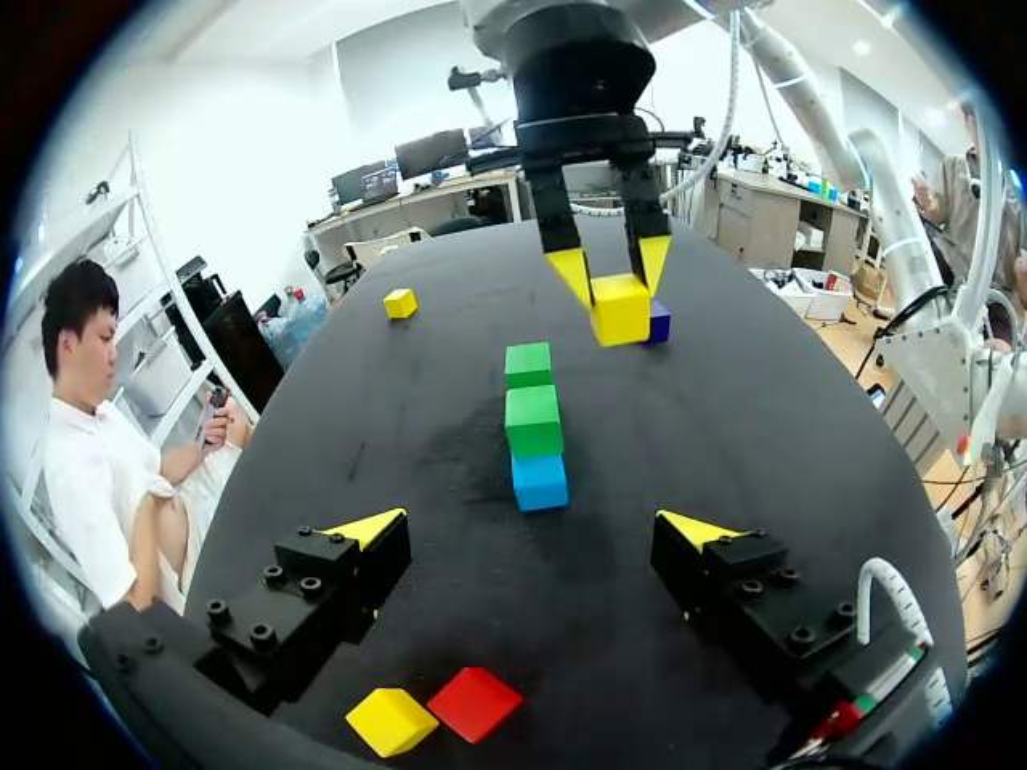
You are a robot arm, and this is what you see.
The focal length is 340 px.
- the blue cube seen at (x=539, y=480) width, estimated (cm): 3
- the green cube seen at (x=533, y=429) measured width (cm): 3
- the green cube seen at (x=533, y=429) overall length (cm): 4
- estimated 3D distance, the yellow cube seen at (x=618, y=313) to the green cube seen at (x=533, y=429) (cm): 8
